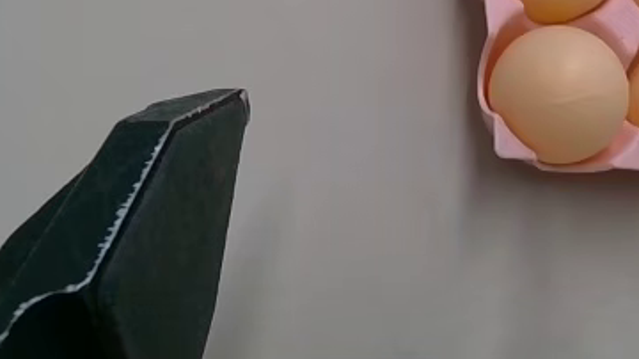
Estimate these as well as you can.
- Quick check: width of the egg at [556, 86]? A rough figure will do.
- 37mm
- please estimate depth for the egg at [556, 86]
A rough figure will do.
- 184mm
